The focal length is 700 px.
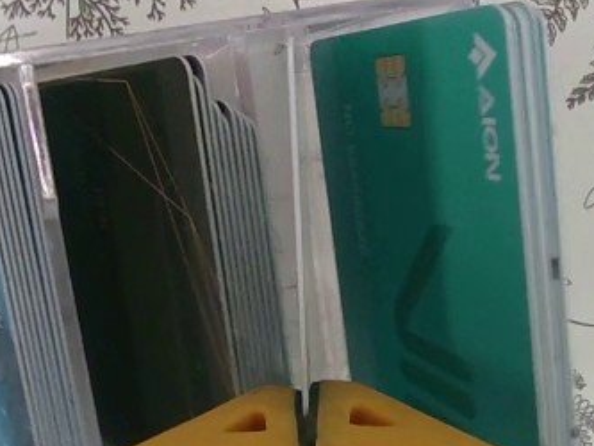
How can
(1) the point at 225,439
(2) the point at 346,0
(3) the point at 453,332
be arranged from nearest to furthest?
(1) the point at 225,439 → (3) the point at 453,332 → (2) the point at 346,0

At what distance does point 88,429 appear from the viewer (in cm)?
12.2

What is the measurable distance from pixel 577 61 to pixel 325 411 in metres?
0.118

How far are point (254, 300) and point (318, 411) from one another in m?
0.027

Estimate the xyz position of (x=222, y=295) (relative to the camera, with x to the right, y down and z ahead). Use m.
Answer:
(-0.011, 0.011, 0.105)

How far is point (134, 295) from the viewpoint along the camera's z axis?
0.388 ft

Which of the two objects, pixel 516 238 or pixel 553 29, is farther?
pixel 553 29

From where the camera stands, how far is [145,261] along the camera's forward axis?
11.4cm

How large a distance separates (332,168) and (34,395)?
6.3 centimetres

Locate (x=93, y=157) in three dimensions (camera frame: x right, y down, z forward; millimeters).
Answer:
(-34, -11, 116)

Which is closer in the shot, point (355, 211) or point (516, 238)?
point (516, 238)

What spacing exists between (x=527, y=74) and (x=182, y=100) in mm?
48

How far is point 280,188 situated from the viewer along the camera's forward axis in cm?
10.7

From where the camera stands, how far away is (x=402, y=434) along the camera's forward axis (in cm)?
7.8

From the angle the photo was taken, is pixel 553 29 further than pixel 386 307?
Yes

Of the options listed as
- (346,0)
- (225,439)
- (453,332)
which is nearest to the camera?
(225,439)

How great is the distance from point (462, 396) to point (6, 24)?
0.123 metres

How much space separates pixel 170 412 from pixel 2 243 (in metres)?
0.039

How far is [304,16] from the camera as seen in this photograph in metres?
0.156

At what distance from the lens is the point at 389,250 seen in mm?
107

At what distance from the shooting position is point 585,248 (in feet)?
0.567

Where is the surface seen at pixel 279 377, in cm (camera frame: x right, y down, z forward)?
(-0.3, 2.3, 11.0)

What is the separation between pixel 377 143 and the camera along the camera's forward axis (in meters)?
0.105
